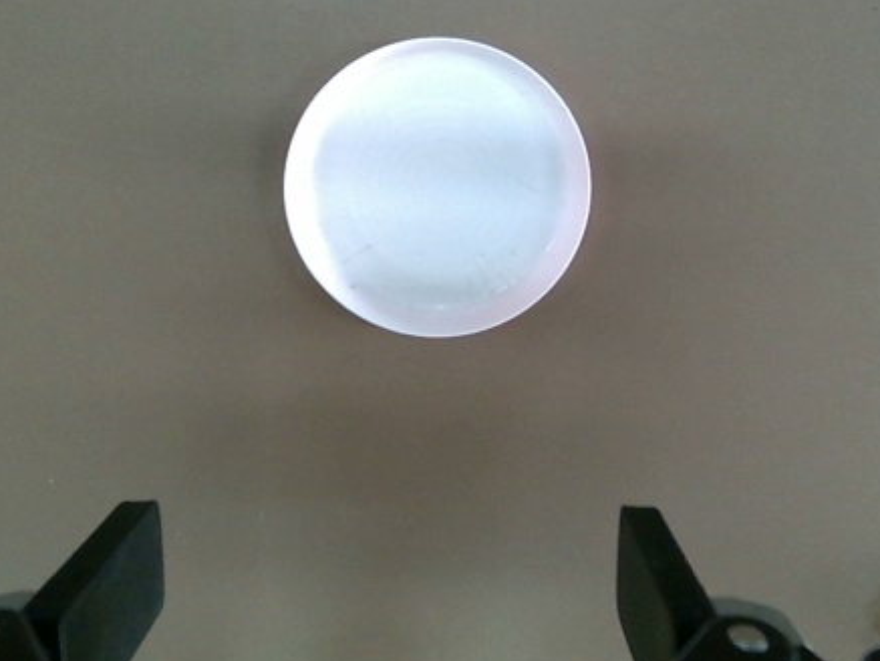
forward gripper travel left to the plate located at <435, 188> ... 33.0 cm
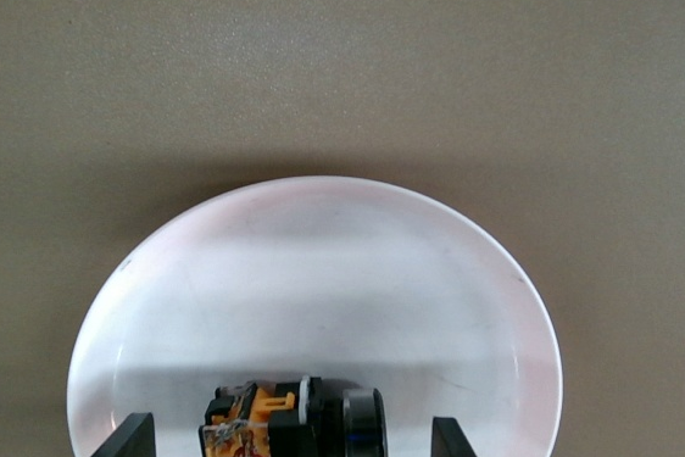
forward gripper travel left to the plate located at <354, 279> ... 2.1 cm
